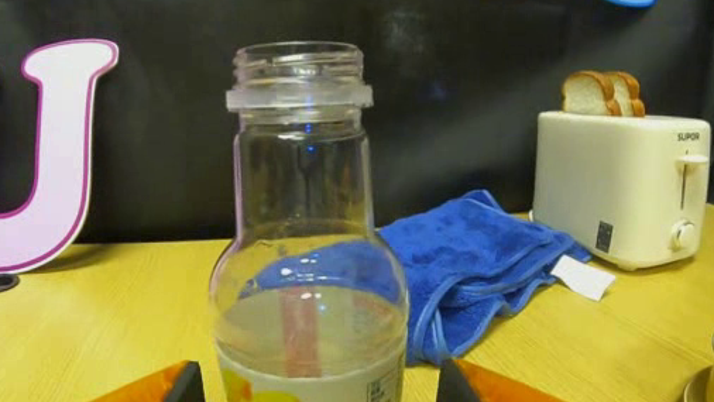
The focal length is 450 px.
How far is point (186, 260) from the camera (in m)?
0.511
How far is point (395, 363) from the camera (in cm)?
11.6
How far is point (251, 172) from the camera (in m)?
0.109
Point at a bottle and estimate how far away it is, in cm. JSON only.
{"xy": [305, 282], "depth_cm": 10.7}
